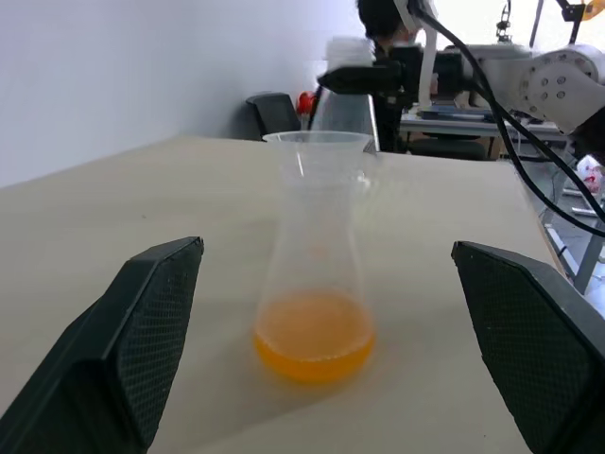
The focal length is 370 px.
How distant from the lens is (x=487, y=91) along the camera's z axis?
312 mm

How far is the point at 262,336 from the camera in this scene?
0.258 metres

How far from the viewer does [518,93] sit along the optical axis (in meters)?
0.315

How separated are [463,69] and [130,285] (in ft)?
1.124

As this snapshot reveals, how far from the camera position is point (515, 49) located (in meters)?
0.311

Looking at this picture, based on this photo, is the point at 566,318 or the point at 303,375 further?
the point at 303,375

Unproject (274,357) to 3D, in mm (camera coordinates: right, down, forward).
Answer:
(-18, 85, 244)

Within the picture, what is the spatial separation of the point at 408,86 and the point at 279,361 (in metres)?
0.257

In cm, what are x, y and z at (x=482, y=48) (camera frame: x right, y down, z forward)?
(15.6, -15.7, 31.9)

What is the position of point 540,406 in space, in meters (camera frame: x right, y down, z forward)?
(0.043, 0.032, 0.066)

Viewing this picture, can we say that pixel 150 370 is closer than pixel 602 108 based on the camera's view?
Yes

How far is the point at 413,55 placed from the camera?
32.5cm

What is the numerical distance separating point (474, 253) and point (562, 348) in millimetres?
32

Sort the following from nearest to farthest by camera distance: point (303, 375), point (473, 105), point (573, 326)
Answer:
point (573, 326), point (303, 375), point (473, 105)

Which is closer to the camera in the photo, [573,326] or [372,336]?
[573,326]

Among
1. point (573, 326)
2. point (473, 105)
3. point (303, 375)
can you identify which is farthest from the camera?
point (473, 105)

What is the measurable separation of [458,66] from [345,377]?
27.5 centimetres

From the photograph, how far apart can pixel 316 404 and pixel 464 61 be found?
0.302 m

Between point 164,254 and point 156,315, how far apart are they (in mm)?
14

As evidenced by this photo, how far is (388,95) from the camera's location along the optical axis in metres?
0.341

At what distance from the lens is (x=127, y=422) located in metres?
0.062

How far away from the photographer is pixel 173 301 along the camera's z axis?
3.10 inches

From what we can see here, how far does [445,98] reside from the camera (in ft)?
1.115
